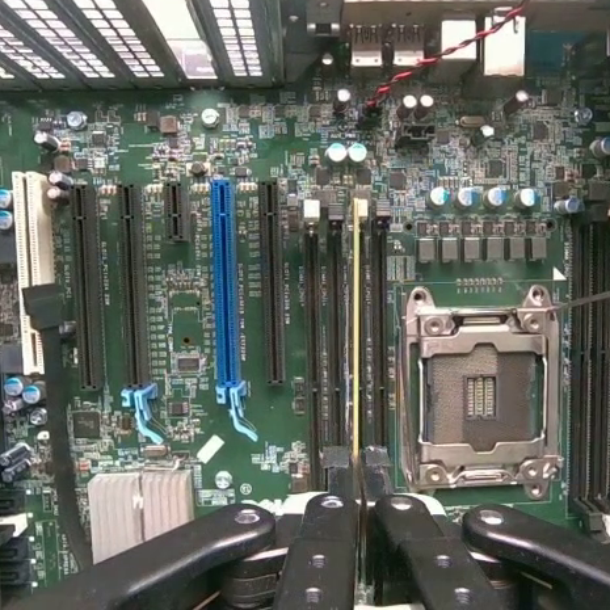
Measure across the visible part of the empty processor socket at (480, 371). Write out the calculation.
Actual span ≈ 8.4 cm
Edge pixels: (480, 308), (480, 486)
Span in pixels = 486 − 308 = 178 px
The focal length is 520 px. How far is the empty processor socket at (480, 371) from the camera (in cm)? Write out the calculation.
Depth = focal length × actual span / span in pixels = 520 × 8.4 / 178 = 24.5 cm
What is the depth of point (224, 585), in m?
0.09
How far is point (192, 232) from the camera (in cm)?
23.4
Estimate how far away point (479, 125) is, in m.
0.23
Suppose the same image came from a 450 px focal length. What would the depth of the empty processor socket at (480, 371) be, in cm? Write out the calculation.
Depth = focal length × actual span / span in pixels = 450 × 8.4 / 178 = 21.2 cm
